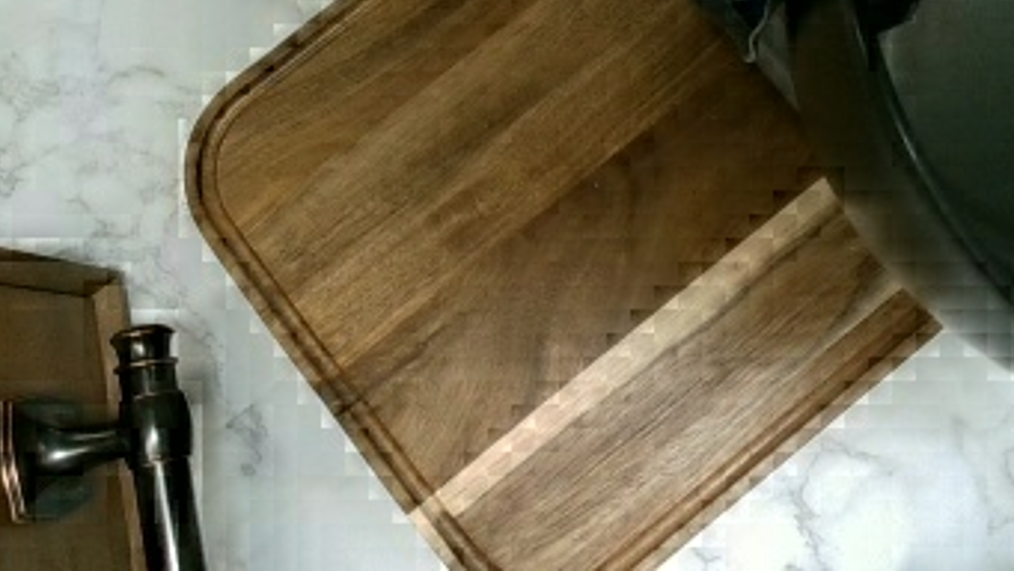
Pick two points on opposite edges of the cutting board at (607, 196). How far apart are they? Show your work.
Physical size: about 26.4 cm
Endpoints: (331, 409), (762, 77)
Size in the image = sqrt((762 - 331)^2 + (409 - 77)^2) = 544 px
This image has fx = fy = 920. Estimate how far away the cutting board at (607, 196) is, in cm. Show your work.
Depth = focal length * physical size / size in the image = 920 * 26.4 / 544 = 44.6 cm
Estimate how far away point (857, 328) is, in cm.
43.6
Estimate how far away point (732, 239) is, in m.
0.444
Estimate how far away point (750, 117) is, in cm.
45.4
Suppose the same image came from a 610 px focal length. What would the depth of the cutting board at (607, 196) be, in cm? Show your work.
Depth = focal length * physical size / size in the image = 610 * 26.4 / 544 = 29.6 cm
